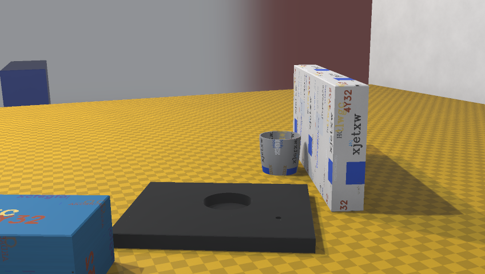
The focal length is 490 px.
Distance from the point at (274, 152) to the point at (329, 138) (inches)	4 inches
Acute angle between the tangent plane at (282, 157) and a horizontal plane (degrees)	85°
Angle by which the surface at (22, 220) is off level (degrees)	0°
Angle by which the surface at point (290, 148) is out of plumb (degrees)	2°
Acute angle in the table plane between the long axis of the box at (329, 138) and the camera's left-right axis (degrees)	87°
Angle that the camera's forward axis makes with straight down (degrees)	77°
